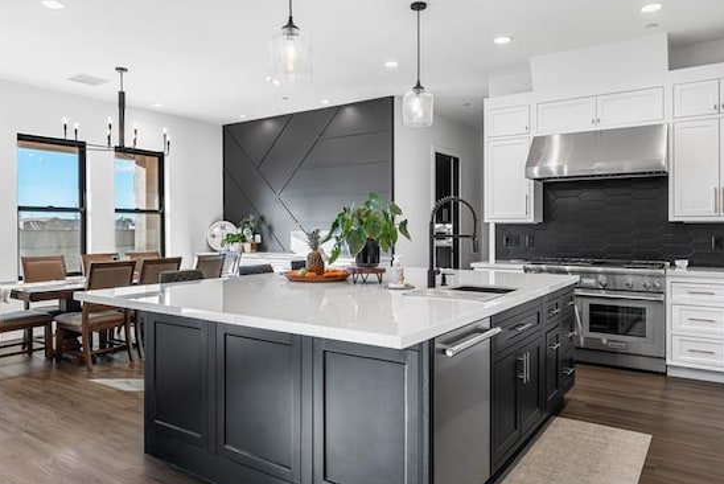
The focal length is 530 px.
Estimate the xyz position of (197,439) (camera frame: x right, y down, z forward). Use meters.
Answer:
(-0.77, 0.92, 2.49)

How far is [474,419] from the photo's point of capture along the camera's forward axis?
7.31 ft

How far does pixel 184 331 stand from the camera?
2.53m

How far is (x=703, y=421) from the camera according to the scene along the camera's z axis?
3.36 m

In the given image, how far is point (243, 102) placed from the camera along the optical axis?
6.69 m

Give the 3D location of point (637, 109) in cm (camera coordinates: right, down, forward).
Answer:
(236, -114, 455)

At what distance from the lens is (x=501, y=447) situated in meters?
2.50

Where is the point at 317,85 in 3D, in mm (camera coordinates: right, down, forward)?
(-497, -1755, 5896)

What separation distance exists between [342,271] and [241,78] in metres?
3.25

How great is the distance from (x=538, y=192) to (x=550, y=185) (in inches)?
7.7

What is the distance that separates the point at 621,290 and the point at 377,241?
2.53 metres

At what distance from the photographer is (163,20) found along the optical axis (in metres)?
4.02

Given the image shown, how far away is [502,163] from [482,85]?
117cm

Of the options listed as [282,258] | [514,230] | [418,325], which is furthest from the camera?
[282,258]

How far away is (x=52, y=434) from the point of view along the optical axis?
311cm

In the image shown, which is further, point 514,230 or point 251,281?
point 514,230

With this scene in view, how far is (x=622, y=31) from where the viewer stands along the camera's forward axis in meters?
4.31

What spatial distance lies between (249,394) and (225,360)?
194mm

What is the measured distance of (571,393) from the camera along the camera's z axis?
3.88 meters

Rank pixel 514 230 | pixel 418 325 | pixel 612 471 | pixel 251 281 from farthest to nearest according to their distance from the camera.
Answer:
pixel 514 230 > pixel 251 281 > pixel 612 471 > pixel 418 325

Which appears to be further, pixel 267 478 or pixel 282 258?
pixel 282 258

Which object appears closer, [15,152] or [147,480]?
[147,480]

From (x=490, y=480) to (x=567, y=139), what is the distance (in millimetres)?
3336
